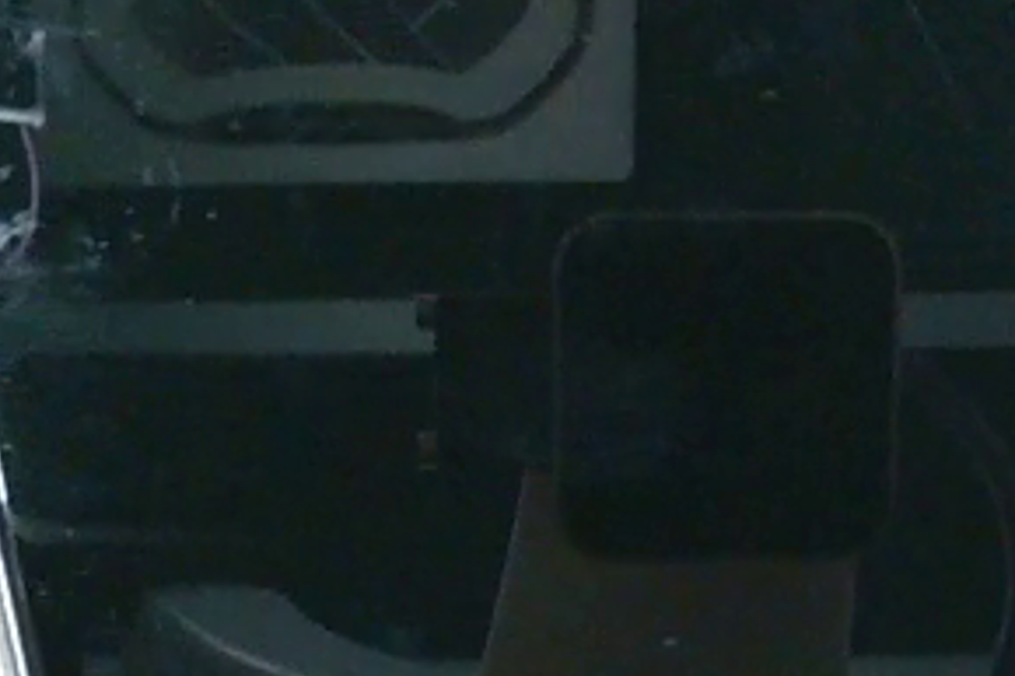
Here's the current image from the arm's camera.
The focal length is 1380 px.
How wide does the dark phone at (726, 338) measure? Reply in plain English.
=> 2.0 centimeters
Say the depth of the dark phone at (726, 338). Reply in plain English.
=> Depth: 8.3 centimeters.
